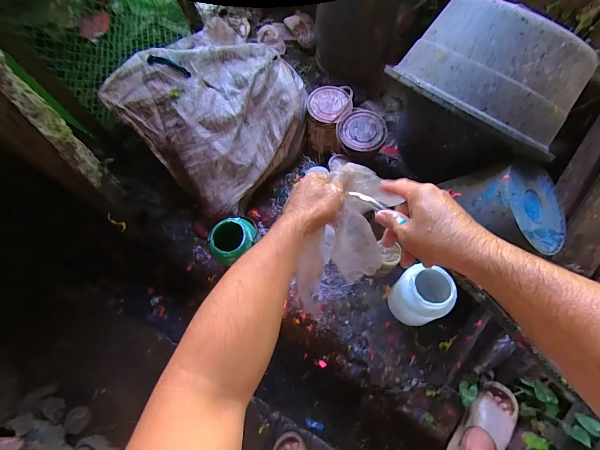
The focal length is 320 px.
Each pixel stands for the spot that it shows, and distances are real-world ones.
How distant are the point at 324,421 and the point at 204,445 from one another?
130.1 centimetres

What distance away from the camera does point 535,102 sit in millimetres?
764

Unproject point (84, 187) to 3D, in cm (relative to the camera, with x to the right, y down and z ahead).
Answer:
(-67.2, -11.6, 98.1)

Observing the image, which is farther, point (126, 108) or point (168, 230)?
point (168, 230)

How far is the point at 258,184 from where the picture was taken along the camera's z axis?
1251 mm

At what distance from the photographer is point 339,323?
1135 millimetres

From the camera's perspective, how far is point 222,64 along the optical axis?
1202mm

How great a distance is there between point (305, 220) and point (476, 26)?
0.735 meters

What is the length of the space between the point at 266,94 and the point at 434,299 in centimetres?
90.8

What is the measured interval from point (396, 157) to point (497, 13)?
61.5 centimetres

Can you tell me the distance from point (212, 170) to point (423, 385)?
1028 mm

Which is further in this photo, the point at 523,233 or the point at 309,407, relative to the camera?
the point at 309,407

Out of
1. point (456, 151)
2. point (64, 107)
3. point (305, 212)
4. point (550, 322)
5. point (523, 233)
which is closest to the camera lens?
point (550, 322)

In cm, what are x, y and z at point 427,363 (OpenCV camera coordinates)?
(43.2, 46.8, 107.0)

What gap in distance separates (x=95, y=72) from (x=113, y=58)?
0.111m

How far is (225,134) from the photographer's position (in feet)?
3.709

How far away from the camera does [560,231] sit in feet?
2.863

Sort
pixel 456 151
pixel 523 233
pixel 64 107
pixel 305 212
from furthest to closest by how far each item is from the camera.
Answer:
1. pixel 64 107
2. pixel 456 151
3. pixel 523 233
4. pixel 305 212

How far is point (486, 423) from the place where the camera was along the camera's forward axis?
94.4 centimetres

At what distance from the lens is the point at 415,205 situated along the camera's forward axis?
1.140 ft

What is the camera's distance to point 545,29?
0.720 m

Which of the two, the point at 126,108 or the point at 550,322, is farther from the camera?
the point at 126,108

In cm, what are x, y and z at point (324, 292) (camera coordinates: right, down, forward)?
(8.9, 24.9, 115.7)
